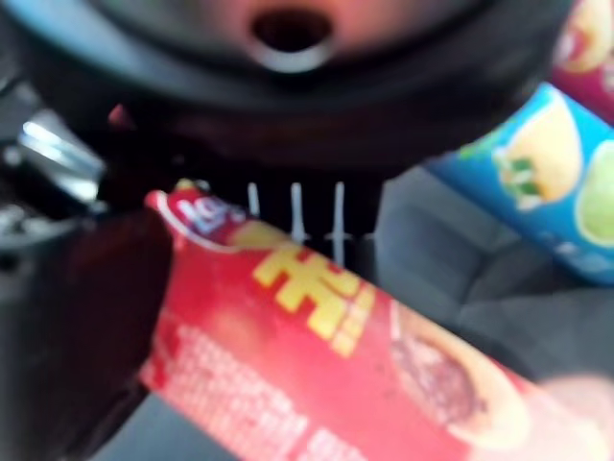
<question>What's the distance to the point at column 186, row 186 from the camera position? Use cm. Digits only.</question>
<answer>9.0</answer>
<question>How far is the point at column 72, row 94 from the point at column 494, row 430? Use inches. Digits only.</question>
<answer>5.1</answer>
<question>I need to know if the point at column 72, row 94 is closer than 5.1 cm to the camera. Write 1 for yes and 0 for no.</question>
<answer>0</answer>
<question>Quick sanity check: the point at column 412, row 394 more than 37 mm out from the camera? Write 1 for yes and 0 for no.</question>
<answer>1</answer>
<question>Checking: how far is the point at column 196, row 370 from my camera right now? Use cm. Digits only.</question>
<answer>9.4</answer>
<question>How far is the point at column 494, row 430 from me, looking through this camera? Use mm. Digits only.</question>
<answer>75</answer>
